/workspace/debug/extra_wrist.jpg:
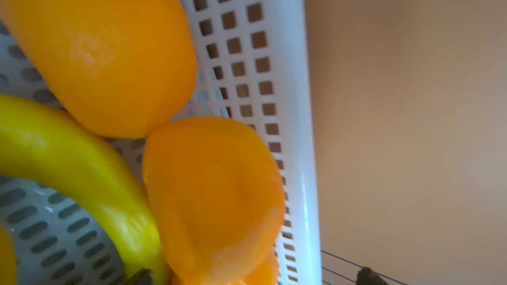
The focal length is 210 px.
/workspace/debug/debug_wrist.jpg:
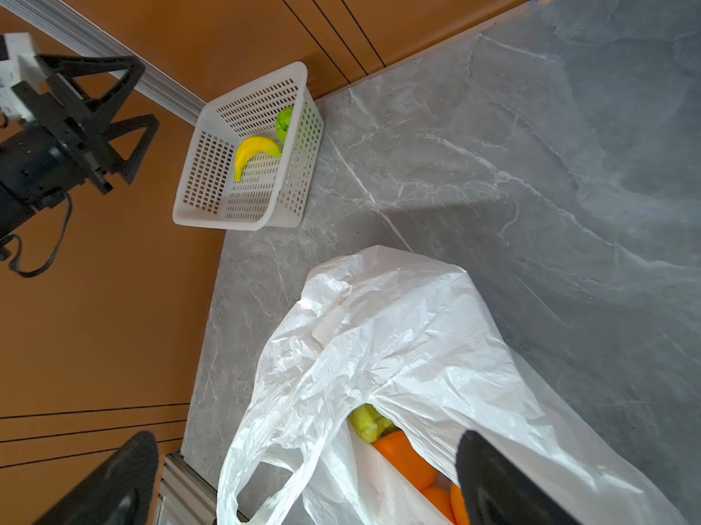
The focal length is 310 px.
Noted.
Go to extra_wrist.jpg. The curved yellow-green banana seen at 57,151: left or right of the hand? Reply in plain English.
Left, no doubt.
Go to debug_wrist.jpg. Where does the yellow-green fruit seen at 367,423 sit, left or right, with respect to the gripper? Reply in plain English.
That's right.
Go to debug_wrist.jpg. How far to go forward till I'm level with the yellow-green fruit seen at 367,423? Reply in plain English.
The yellow-green fruit seen at 367,423: 15.4 centimeters.
